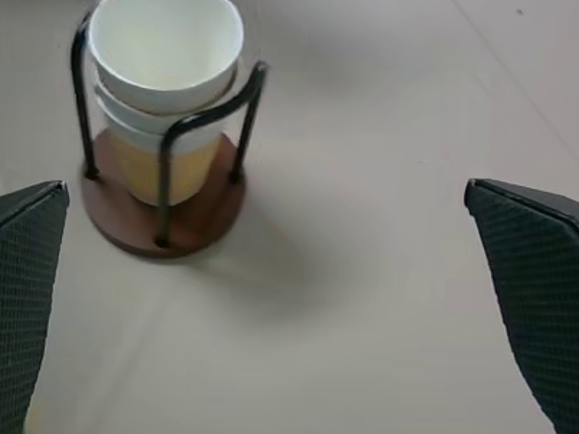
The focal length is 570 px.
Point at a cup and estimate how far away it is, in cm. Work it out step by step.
Position in the image: (164, 45)
Opposite edges: (90, 46), (241, 46)
Size in pixels = 241 - 90 = 151 px
True size ≈ 6.5 cm
Depth = focal length · true size / size in pixels = 570 · 6.5 / 151 = 24.5 cm
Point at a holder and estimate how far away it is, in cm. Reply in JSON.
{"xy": [167, 229], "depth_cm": 32.2}
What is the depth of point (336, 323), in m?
0.320
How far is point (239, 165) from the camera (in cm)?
35.2
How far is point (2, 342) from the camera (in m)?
0.072
